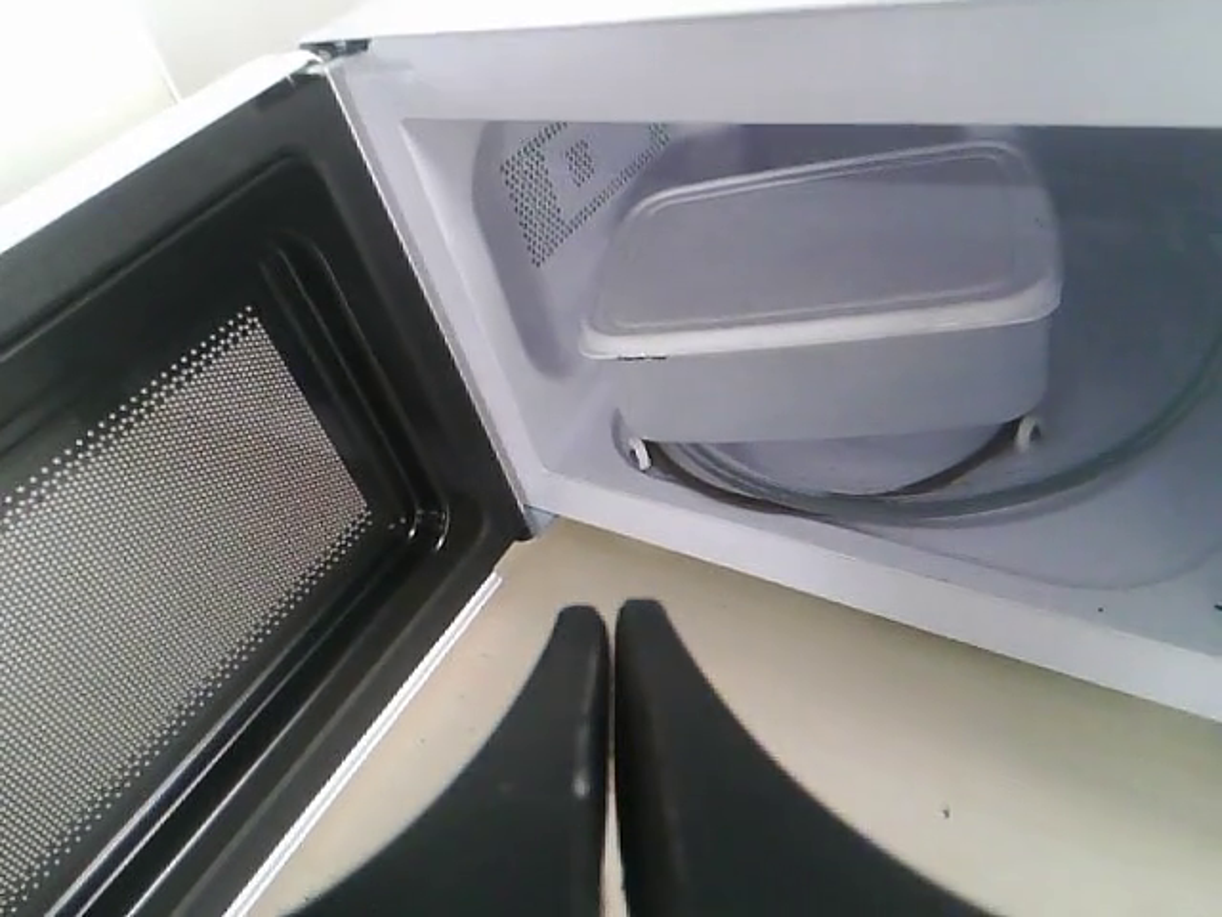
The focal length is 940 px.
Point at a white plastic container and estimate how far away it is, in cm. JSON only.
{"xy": [871, 295], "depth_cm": 36.8}
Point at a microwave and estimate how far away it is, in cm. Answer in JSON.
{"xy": [302, 383], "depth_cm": 36.0}
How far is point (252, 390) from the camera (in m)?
0.342
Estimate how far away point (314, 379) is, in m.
0.363
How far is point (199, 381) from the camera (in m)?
0.323
